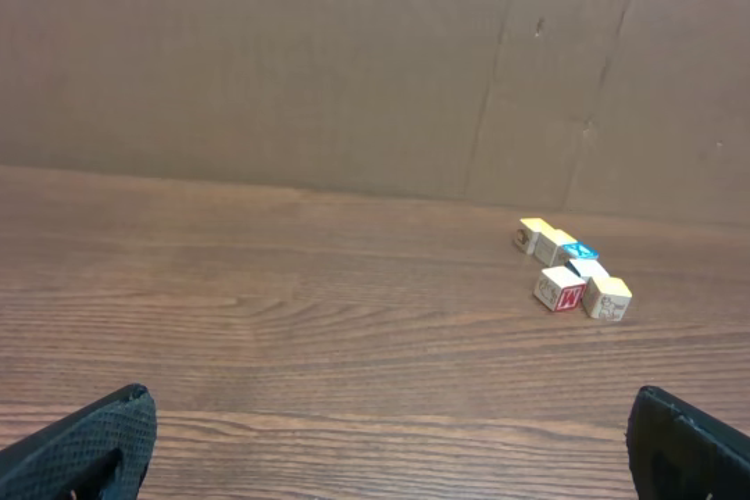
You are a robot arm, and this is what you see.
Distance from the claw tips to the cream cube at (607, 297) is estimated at 14.9 inches.
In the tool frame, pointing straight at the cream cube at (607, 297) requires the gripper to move down.
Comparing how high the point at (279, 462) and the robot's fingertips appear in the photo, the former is lower.
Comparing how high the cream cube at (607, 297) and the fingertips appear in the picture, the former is higher.
